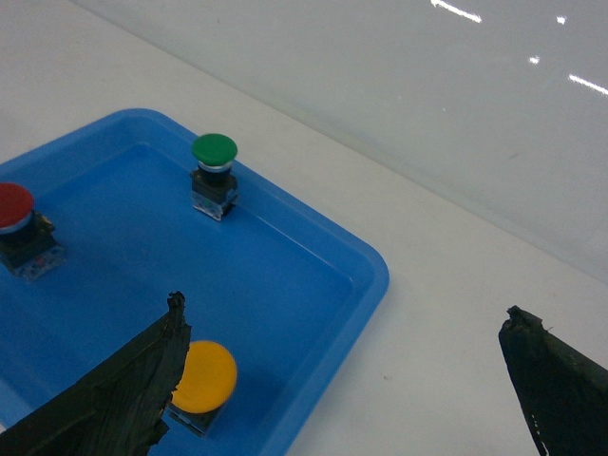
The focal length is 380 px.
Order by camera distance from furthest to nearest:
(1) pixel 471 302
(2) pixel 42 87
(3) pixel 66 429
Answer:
(2) pixel 42 87 > (1) pixel 471 302 > (3) pixel 66 429

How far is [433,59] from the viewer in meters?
0.429

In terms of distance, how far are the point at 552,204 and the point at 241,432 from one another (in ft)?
1.345

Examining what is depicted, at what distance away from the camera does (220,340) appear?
0.295 meters

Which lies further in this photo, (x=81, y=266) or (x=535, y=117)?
(x=535, y=117)

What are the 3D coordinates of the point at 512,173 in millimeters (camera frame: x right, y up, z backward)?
(235, 72, -443)

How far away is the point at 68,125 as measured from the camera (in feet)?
1.351

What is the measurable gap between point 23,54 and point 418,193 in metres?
0.520

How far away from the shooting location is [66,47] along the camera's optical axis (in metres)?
0.503

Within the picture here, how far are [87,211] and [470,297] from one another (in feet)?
1.214

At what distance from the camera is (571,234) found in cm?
44.3

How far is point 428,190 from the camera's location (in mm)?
471

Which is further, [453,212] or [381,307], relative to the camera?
[453,212]

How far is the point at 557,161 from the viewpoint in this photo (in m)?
0.419

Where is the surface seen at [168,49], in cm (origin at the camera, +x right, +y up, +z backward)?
(-21.1, 27.6, -56.4)

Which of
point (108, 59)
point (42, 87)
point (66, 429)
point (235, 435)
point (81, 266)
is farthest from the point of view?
point (108, 59)

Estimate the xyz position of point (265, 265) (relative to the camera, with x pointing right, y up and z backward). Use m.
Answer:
(-0.041, -0.027, -0.347)

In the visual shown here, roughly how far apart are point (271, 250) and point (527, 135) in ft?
1.019

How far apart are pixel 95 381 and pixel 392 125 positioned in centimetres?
46.2

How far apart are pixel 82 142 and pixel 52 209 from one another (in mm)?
70

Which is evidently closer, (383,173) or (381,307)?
(381,307)

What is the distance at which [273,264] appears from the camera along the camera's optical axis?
0.349 m

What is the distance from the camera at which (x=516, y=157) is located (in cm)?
43.5
